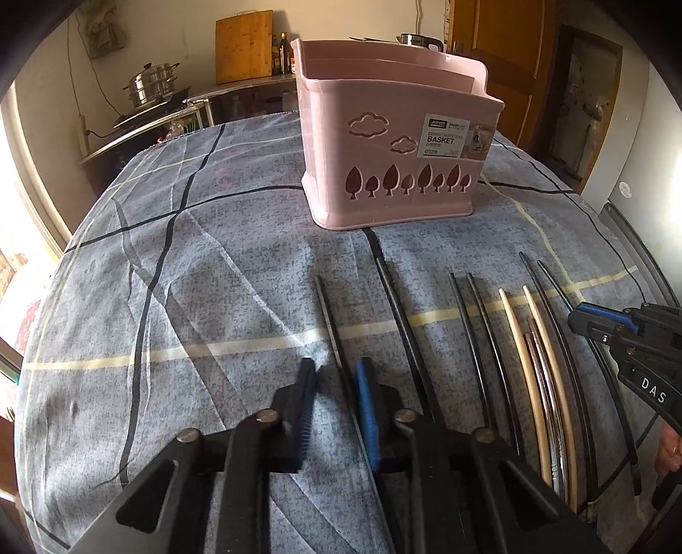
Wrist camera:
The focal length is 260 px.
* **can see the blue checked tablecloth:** YES
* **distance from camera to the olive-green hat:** no olive-green hat visible
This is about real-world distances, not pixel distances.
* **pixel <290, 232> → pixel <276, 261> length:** 2.9 cm
